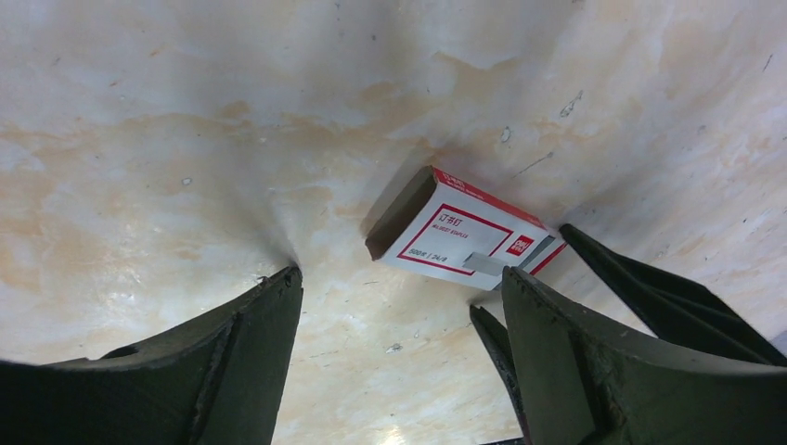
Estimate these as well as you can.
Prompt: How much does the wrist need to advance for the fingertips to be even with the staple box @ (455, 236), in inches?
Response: 0.4 inches

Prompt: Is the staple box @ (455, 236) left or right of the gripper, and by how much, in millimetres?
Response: 20 millimetres to the right

